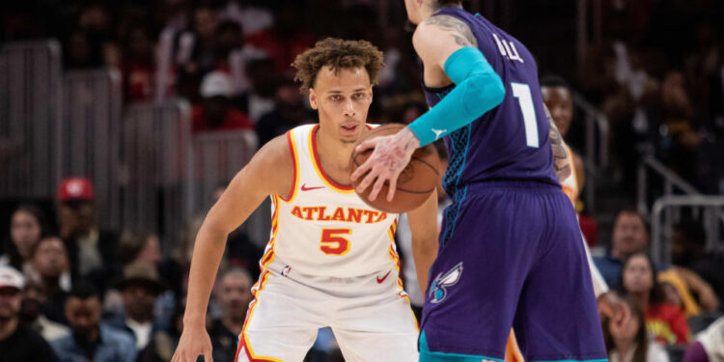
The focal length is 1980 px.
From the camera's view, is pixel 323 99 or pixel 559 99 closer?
pixel 323 99

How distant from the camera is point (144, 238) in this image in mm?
17828

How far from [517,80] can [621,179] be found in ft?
50.0

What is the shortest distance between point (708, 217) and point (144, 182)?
5.85 metres

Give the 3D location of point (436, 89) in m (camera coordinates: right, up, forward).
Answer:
(0.27, 0.34, 7.25)

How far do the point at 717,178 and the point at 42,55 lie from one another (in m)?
7.25

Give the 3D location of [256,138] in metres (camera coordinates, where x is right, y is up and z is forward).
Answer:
(-1.09, 0.44, 20.39)

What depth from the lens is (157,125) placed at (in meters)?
20.7

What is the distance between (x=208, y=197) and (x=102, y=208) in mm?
1507

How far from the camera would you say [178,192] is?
20406 millimetres

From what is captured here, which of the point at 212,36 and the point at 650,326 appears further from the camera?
the point at 212,36

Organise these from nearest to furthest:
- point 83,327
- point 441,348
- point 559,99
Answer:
1. point 441,348
2. point 559,99
3. point 83,327

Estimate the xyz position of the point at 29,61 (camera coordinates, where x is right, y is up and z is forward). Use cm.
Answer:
(-358, 129, 2131)

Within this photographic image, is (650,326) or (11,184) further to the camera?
(11,184)

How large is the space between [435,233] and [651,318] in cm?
675

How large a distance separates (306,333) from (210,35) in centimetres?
1502

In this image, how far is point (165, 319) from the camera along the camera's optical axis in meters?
15.4

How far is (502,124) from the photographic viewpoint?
710cm

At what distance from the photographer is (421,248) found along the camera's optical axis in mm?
8937

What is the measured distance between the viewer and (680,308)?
1580 centimetres

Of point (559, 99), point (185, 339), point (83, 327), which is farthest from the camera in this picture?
point (83, 327)

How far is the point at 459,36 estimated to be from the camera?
694cm

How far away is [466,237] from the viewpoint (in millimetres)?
6992
